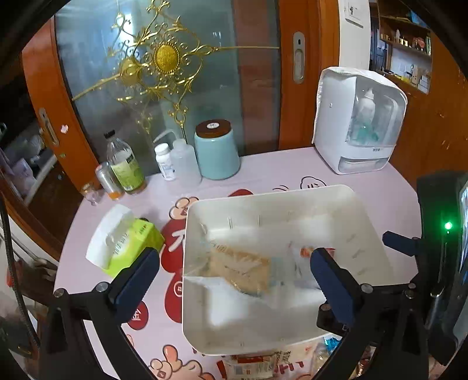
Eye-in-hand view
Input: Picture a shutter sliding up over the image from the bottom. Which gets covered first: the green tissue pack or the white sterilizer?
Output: the green tissue pack
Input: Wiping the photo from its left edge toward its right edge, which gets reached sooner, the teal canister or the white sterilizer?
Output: the teal canister
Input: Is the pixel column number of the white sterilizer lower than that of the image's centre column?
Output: no
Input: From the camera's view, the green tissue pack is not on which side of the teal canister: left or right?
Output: right
